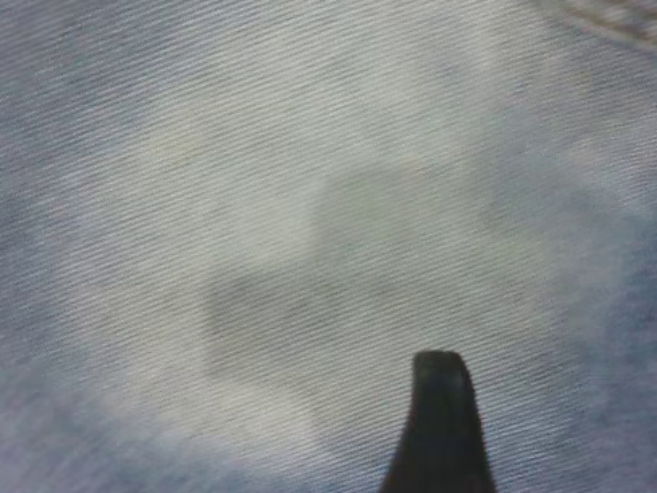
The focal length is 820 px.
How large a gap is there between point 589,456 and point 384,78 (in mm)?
99

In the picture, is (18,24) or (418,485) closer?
(418,485)

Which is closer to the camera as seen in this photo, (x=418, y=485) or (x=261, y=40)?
(x=418, y=485)

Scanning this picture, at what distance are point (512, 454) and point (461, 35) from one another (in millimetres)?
97

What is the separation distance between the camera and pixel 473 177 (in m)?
0.177

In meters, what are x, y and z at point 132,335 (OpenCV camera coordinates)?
(-0.047, 0.021, 0.198)

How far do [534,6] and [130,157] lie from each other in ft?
0.308

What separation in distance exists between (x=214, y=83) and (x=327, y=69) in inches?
1.01

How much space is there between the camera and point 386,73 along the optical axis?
0.565ft

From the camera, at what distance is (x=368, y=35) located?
0.171 metres

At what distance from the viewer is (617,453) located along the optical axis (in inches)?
7.50

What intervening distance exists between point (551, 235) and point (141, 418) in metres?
0.106

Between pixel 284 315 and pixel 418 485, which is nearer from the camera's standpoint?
pixel 418 485

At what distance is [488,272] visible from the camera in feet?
0.599

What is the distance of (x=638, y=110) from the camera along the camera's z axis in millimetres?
169

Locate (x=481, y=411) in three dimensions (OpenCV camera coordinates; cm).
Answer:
(3.5, 3.8, 19.1)

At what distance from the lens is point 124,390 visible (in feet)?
0.657

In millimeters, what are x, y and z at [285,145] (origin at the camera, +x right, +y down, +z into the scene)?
(-9, -22, 180)

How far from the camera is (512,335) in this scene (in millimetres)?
185

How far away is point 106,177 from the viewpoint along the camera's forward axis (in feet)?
0.624

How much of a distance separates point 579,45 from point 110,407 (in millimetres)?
136
